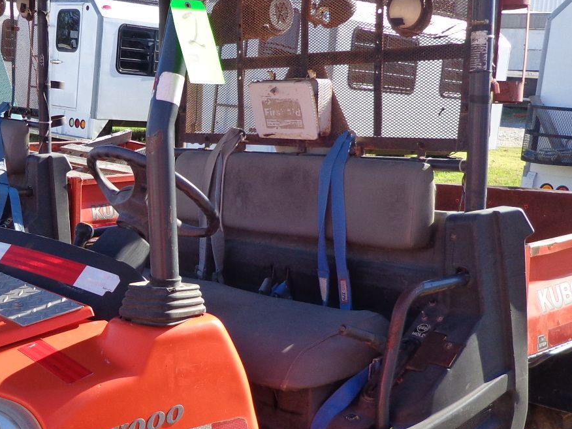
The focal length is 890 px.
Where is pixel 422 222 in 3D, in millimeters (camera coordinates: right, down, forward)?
(445, 30, 3035)

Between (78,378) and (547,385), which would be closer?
(78,378)

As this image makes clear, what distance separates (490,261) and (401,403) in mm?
536

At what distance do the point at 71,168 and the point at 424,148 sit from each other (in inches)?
120

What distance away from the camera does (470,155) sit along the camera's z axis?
299 centimetres

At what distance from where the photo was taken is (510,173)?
548 inches

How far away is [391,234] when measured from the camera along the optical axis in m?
3.07

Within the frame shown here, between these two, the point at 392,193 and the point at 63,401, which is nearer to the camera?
the point at 63,401

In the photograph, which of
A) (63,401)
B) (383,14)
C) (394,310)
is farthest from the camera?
(383,14)

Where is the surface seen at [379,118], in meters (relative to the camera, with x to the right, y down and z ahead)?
(0.33, -0.35, 3.32)

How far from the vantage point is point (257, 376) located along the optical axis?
9.01 ft

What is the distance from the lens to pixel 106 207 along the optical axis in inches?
220

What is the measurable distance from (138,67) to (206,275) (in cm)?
1133

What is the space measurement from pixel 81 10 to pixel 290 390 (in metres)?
12.4

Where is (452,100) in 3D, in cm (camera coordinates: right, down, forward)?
(55, -38, 314)

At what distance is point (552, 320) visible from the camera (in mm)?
3187

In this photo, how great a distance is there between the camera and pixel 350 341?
9.39 ft

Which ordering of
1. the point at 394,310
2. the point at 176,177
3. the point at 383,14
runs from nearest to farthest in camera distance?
1. the point at 176,177
2. the point at 394,310
3. the point at 383,14

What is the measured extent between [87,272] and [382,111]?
56.1 inches

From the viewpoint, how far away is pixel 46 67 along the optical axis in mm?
5357

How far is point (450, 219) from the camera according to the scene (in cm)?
294

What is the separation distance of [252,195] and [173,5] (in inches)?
61.2

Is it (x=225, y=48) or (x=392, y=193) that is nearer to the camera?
(x=392, y=193)
